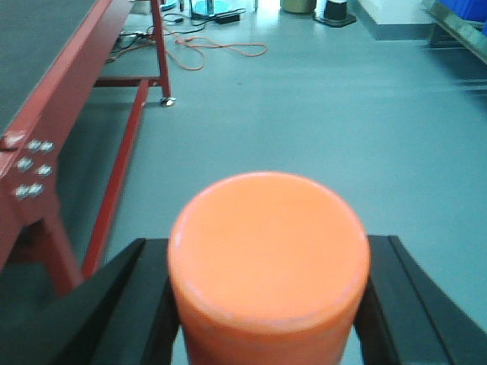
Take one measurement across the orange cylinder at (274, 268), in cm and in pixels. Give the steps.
Actual span: about 4.6 cm
Edge pixels: (167, 268), (369, 268)
Span in pixels = 369 - 167 = 202 px
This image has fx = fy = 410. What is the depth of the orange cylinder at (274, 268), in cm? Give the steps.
Distance = focal length * actual span / span in pixels = 410 * 4.6 / 202 = 9.3 cm
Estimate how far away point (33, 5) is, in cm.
102.3
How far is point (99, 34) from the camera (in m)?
0.97
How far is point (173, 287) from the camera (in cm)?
9.8
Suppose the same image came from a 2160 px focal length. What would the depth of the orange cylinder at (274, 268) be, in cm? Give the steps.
Distance = focal length * actual span / span in pixels = 2160 * 4.6 / 202 = 49.2 cm
